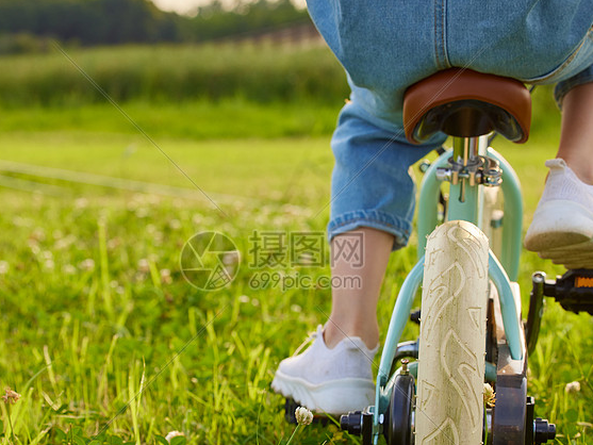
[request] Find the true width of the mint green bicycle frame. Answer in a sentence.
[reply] The real-world width of the mint green bicycle frame is close to 98 mm.
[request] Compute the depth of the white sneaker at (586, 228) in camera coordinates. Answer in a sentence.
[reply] The z-distance from the camera to the white sneaker at (586, 228) is 985 mm.
